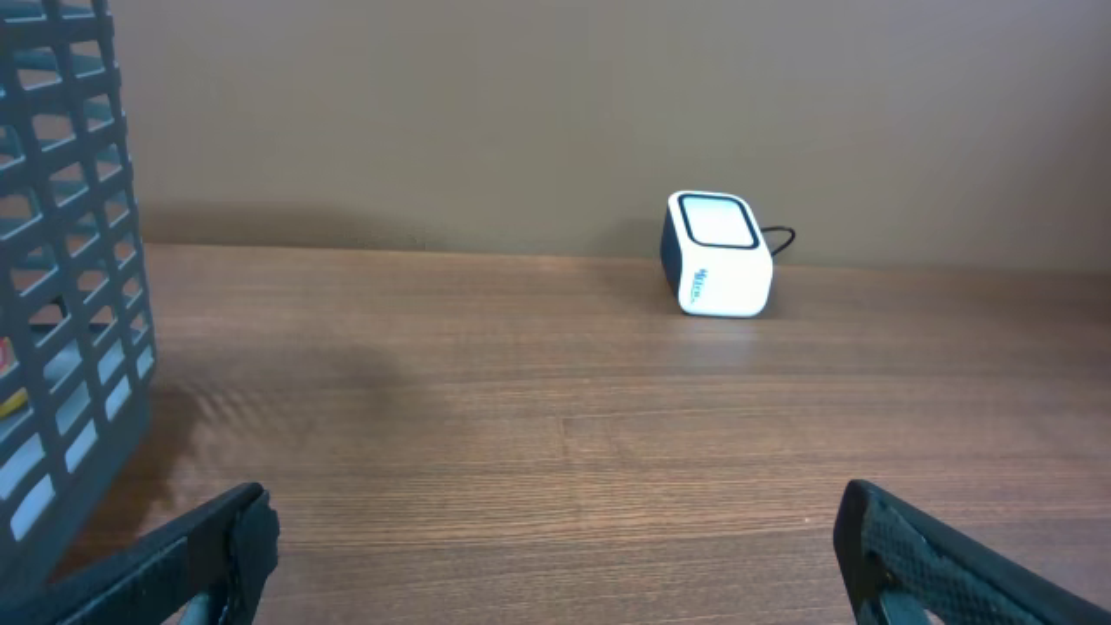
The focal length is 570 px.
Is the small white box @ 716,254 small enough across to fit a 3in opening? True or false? false
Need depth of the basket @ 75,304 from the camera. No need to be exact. 10in
